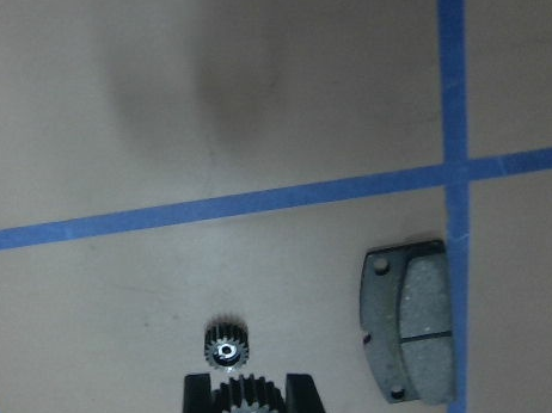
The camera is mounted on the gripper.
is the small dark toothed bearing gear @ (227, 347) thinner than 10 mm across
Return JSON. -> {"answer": false}
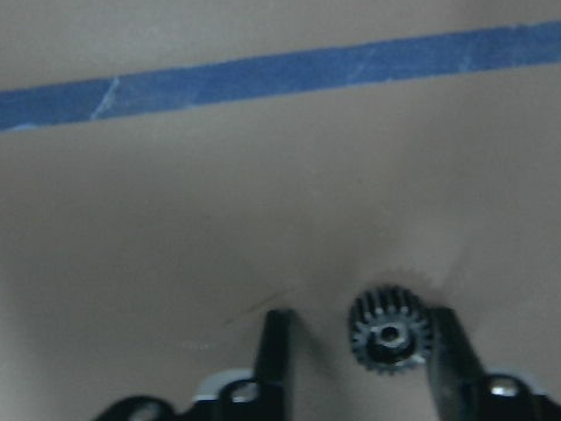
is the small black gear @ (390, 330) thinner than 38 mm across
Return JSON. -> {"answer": true}
